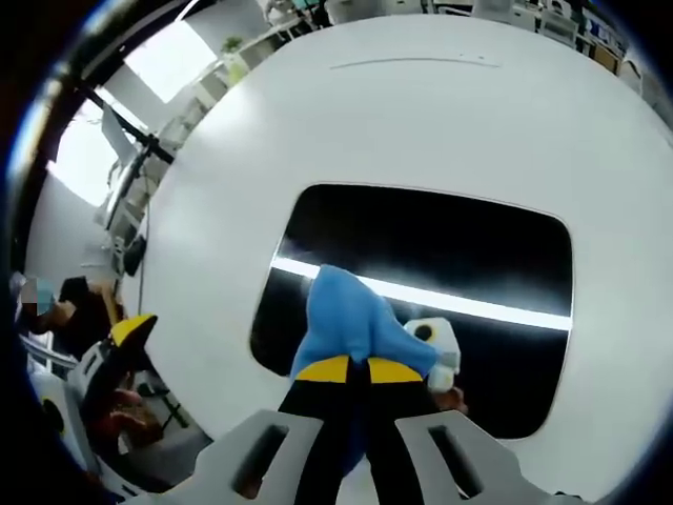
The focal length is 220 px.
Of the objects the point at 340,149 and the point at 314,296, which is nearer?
the point at 314,296

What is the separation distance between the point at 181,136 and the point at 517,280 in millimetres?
4967

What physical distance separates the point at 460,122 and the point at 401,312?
0.627 feet

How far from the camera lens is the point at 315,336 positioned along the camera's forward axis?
0.12 meters

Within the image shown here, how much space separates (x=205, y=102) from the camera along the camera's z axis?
112.52 inches

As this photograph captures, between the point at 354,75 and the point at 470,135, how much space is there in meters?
0.23

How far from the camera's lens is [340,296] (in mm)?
121

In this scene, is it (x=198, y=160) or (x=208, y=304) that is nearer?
(x=208, y=304)

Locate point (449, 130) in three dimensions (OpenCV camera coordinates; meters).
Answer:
(0.096, -0.121, 0.172)

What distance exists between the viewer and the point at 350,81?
0.26m

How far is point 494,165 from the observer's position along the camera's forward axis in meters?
0.15

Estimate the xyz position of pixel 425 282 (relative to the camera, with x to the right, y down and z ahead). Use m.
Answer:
(0.048, 0.016, 0.133)

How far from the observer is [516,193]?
5.24 inches

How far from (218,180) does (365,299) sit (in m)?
0.29

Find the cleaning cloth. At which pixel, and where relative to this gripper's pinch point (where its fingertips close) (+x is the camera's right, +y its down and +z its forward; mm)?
(351, 322), offset (-10, -21, -13)

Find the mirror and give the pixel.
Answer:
[442,253]

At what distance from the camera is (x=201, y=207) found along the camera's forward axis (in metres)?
0.26

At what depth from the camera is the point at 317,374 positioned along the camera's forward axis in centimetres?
8.8

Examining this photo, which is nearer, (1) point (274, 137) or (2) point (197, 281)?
(2) point (197, 281)
